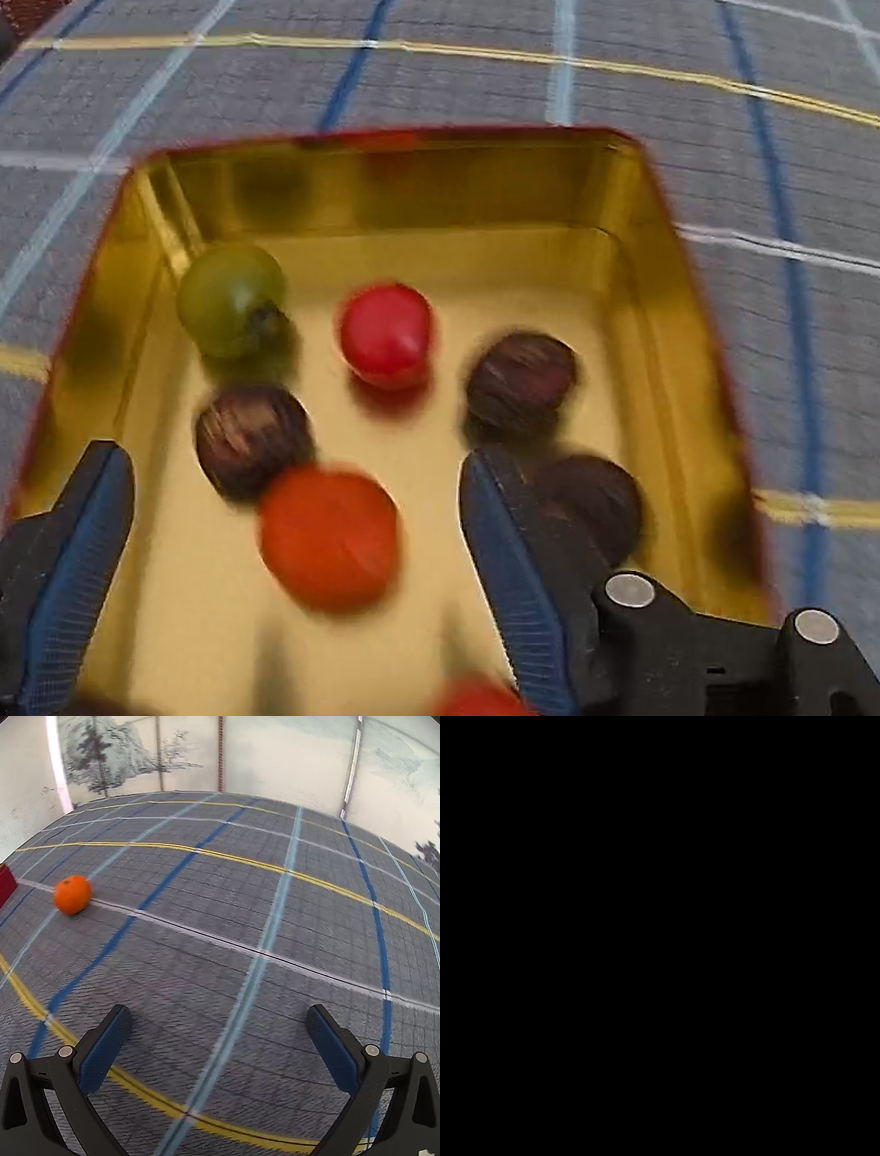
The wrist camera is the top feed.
Query: Ranking the point at <11, 292> and the gold tin at <666, 244> by distance from the camera, which comes out farther?
Result: point at <11, 292>
Query: Ranking the point at <838, 96> and the point at <342, 575> by distance from the camera, which comes out farther?
Result: point at <838, 96>
Query: Ranking the point at <703, 594> and the point at <670, 45> by distance from the camera, which comes out farther?
Result: point at <670, 45>
Query: Ranking the point at <791, 253> and the point at <798, 23> by distance from the camera, which comes out farther?
Result: point at <798, 23>
Query: I'm wondering how far the point at <703, 594> is from the gold tin at <666, 244>. (Unit: mm) Leave out the unit.
Result: 100
